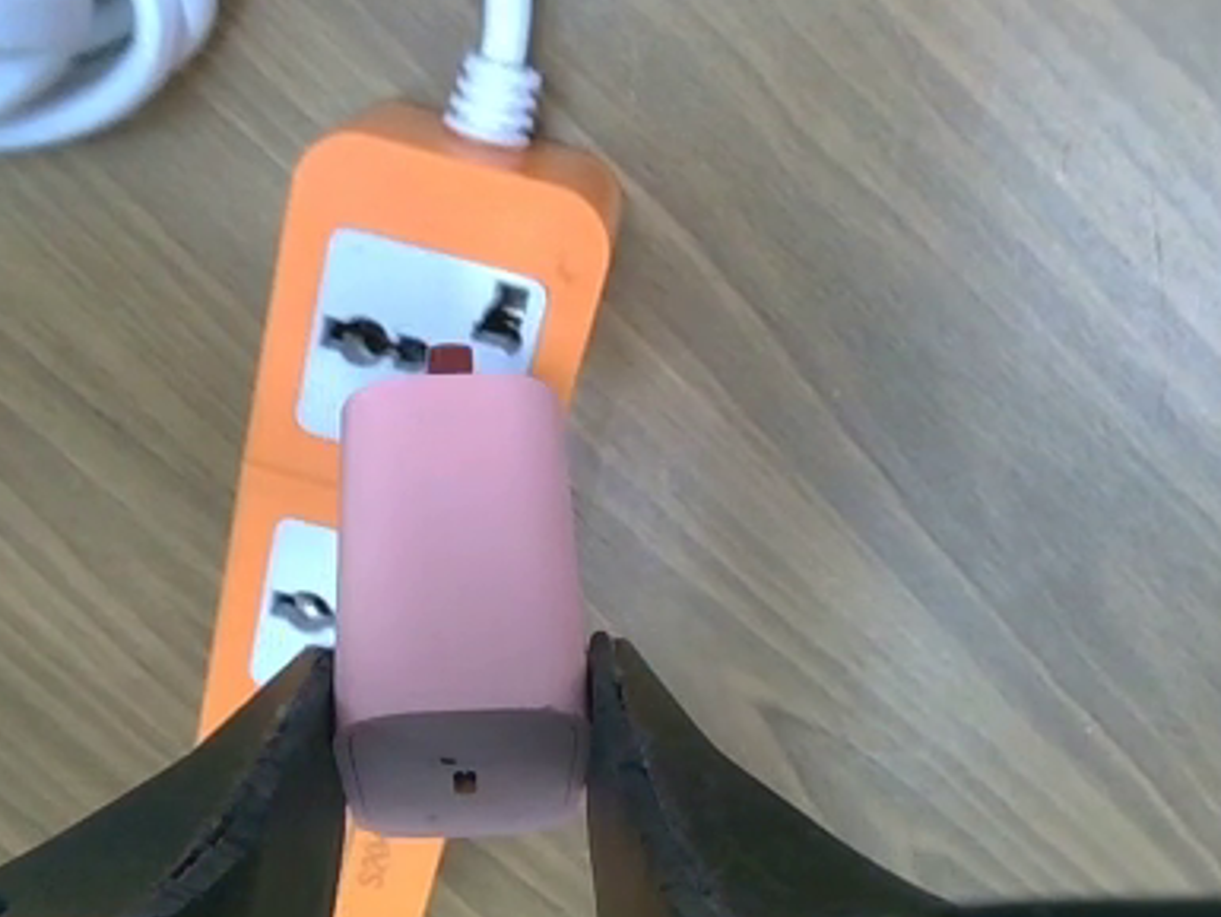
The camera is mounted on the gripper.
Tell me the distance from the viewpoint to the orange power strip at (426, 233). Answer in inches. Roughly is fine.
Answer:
7 in
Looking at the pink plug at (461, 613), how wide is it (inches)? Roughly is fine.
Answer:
1 in
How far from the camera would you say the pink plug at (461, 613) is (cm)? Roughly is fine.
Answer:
13 cm
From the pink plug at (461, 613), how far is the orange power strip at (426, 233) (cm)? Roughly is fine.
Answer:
8 cm
